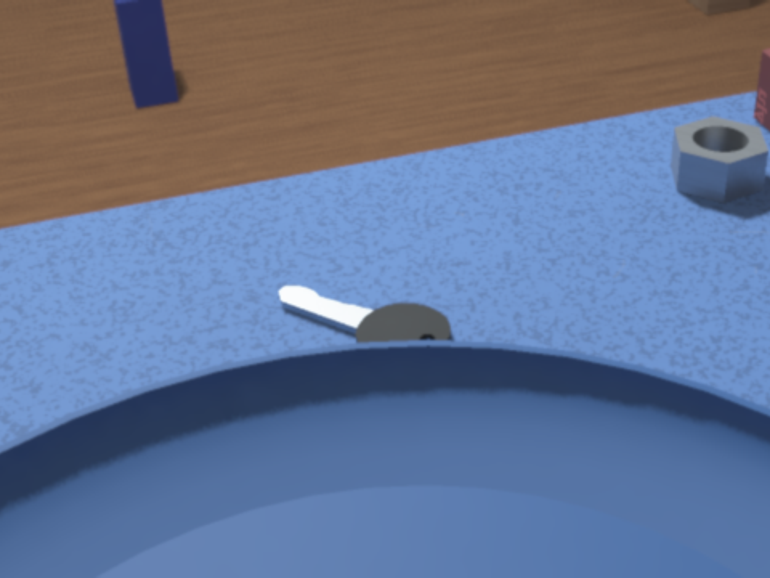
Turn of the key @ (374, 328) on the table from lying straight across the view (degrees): 43°
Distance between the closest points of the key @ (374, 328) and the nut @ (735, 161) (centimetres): 9.4 cm
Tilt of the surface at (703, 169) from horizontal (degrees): 90°
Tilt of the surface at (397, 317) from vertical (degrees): 90°
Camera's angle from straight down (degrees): 55°
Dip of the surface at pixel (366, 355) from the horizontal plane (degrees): 73°
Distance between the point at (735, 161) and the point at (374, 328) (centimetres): 11.9 cm
